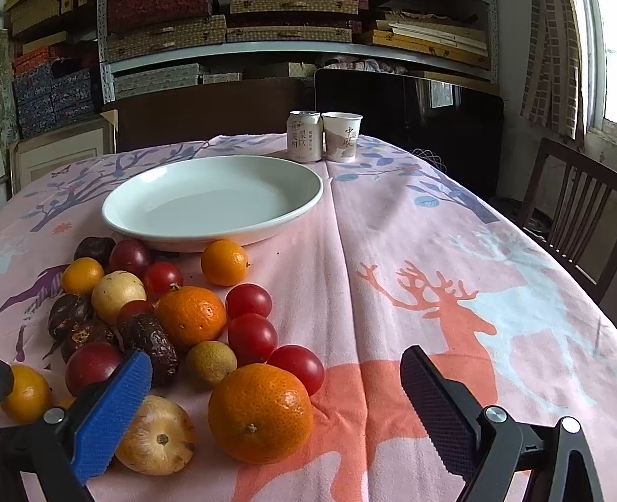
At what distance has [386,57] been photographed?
118.5cm

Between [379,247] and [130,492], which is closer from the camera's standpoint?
[130,492]

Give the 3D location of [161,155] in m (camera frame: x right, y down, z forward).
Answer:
(-0.311, -0.209, 0.589)

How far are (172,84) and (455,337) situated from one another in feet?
4.59

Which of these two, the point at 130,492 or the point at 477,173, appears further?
the point at 477,173

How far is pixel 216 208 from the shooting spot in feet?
1.16

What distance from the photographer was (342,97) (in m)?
1.15

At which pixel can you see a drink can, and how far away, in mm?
[304, 136], 514 mm

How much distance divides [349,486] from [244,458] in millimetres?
50

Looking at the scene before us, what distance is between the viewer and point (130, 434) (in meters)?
0.10

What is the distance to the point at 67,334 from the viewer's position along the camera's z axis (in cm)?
15.7

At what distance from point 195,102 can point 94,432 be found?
52.71 inches

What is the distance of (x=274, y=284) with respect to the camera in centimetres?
24.5

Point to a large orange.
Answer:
[261, 413]

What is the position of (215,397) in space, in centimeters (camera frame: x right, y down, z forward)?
(-3.8, 6.2, 11.6)

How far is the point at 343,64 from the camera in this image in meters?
1.22

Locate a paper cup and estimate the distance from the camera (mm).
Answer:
(342, 136), 514 mm

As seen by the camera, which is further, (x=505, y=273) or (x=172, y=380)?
(x=505, y=273)

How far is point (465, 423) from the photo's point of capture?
65mm

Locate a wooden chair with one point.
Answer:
(578, 217)

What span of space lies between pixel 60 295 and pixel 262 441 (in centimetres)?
23.9
